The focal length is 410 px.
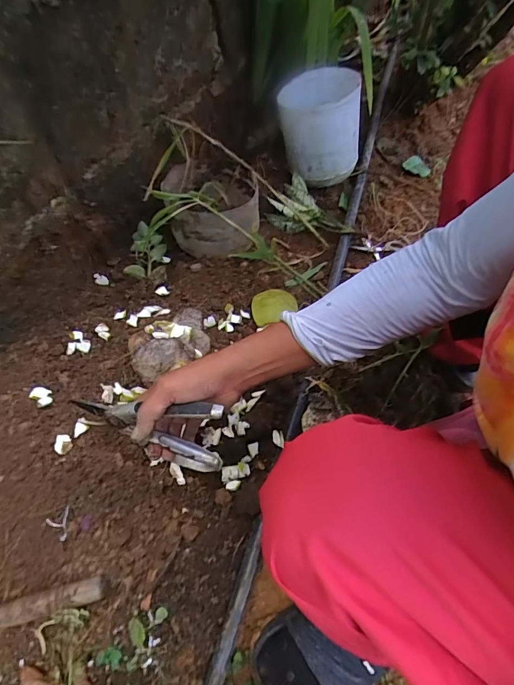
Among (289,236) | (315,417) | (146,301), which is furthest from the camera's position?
(289,236)

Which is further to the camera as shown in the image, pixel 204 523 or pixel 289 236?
pixel 289 236

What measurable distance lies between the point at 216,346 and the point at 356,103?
53.2cm

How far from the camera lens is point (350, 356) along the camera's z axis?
0.414 meters

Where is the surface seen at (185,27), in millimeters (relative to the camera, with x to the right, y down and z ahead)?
(-119, -521, 672)

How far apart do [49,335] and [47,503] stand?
274mm

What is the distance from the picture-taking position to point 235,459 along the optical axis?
1.890 feet

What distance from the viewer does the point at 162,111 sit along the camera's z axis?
2.317 feet

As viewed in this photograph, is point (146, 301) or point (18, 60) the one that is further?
point (146, 301)

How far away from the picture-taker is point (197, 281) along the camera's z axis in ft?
2.360

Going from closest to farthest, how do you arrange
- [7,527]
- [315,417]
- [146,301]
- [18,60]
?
[18,60], [7,527], [315,417], [146,301]

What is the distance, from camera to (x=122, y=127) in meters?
0.644

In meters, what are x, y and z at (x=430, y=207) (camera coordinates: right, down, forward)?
(0.398, -0.310, 0.929)

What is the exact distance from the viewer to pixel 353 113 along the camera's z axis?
769 millimetres

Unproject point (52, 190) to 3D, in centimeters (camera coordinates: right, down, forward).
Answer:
(-29.3, -21.8, 58.0)

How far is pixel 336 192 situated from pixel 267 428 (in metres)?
0.569

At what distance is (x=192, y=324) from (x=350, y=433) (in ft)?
1.283

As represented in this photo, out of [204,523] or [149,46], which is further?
[149,46]

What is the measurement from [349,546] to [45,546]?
436mm

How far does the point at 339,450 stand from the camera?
228 millimetres

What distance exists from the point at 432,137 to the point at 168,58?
0.724 metres

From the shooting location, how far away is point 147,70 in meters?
0.636

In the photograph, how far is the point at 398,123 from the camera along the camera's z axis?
3.370 feet
